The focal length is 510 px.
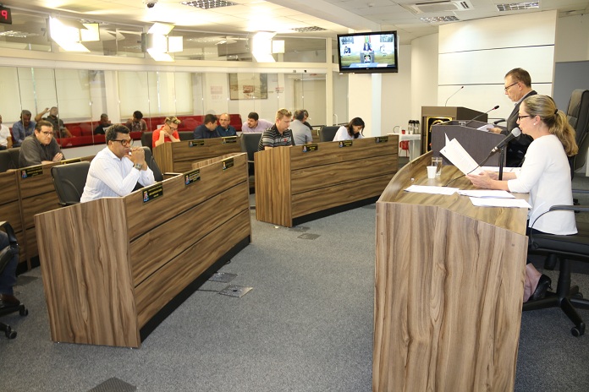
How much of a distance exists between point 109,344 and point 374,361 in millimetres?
1831

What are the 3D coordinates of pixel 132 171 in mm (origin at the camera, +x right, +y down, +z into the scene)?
(-1245, -185, 3881)

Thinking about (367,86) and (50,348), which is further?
(367,86)

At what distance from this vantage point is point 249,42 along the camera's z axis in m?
11.8

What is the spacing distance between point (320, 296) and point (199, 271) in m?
1.07

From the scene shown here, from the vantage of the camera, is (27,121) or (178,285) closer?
(178,285)

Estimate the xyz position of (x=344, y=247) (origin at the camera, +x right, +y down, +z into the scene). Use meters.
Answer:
(0.54, 0.55, 5.46)

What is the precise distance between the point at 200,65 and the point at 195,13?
259 centimetres

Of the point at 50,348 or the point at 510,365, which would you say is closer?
the point at 510,365

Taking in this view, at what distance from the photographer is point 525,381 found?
283cm

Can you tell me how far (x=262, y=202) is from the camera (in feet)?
21.6

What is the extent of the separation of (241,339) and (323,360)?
0.63 meters

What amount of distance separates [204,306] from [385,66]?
6141mm

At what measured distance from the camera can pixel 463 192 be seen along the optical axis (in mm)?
2945

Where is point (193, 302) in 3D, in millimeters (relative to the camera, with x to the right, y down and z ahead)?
(-812, 860, 4059)

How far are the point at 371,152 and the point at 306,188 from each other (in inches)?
57.5

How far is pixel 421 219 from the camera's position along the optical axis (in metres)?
2.33

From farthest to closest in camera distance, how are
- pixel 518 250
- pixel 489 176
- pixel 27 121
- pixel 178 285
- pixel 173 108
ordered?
pixel 173 108 > pixel 27 121 > pixel 178 285 > pixel 489 176 > pixel 518 250

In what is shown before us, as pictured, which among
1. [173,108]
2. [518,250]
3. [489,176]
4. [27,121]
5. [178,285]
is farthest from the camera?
[173,108]

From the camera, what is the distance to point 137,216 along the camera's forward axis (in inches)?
131

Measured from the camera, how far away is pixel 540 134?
3229 mm

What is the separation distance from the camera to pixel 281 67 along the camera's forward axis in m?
12.5

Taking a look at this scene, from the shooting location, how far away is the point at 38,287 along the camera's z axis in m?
4.50
